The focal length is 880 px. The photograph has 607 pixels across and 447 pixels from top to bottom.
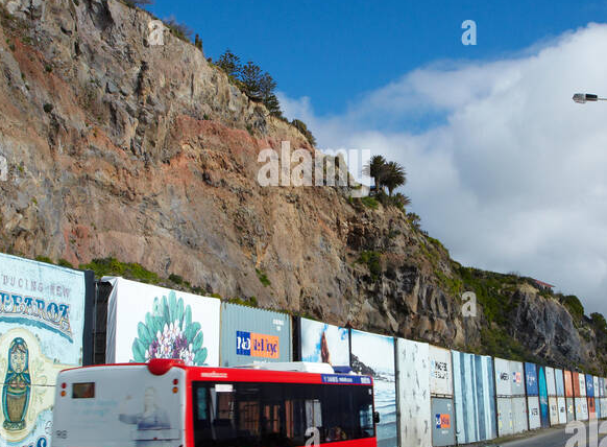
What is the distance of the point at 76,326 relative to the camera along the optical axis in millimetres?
23120

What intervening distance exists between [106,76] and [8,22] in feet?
19.3

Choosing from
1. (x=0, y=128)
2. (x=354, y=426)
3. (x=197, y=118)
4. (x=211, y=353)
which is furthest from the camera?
(x=197, y=118)

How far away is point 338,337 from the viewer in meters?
38.1

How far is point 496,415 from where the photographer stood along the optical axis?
208 ft

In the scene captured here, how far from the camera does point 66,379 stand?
609 inches

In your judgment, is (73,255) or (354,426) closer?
(354,426)

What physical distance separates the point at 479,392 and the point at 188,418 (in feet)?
155

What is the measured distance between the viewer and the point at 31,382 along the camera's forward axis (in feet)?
70.1

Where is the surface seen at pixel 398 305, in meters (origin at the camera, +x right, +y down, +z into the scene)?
(7.52, 6.44, 69.39)

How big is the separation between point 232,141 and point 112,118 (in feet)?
35.1

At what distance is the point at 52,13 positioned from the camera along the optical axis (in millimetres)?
45968

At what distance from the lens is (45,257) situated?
3680 centimetres

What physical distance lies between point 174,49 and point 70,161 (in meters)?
13.9

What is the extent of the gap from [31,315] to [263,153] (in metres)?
38.4

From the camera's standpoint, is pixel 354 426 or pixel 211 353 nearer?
pixel 354 426

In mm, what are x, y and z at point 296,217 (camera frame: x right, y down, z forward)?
(-459, -399, 60227)

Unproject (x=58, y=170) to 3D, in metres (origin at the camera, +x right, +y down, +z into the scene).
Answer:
(-11.24, -2.43, 40.69)

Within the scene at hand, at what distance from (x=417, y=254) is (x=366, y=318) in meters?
10.2

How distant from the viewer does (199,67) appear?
54.7 m

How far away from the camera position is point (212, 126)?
54.1 m

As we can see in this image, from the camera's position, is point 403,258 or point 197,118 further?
point 403,258

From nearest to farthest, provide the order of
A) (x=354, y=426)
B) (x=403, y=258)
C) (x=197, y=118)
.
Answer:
(x=354, y=426), (x=197, y=118), (x=403, y=258)
